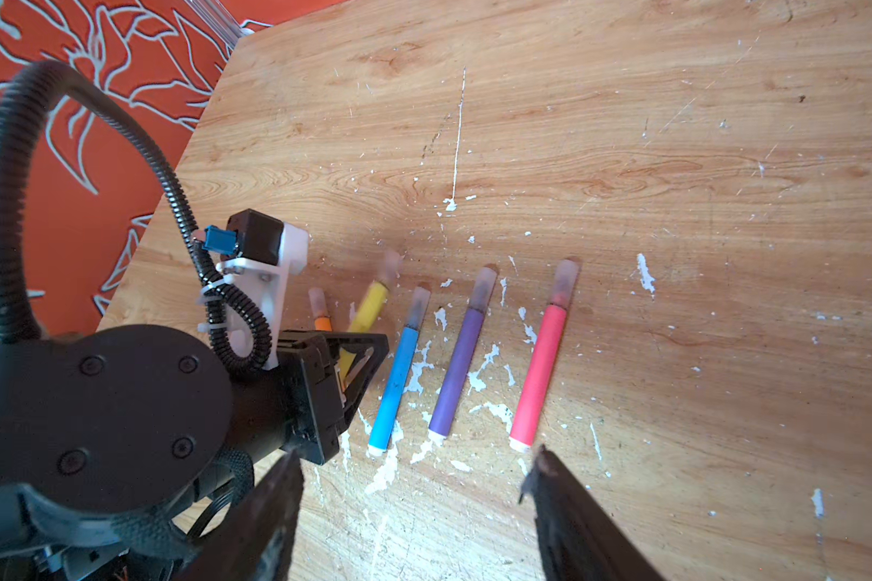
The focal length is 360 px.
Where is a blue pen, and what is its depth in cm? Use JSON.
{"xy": [420, 303], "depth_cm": 32.9}
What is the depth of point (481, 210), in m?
0.343
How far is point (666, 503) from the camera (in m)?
0.213
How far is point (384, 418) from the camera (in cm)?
29.7
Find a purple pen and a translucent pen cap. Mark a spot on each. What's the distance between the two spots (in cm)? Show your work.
Purple pen: pixel (455, 375), depth ~ 28.5 cm
Translucent pen cap: pixel (567, 269), depth ~ 27.8 cm
Difference across the image ~ 11.5 cm
Depth difference = 28.5 - 27.8 = 0.7 cm
Straight-line distance = sqrt(difference across the image**2 + depth difference**2) = sqrt(11.5**2 + 0.7**2) = 11.5 cm
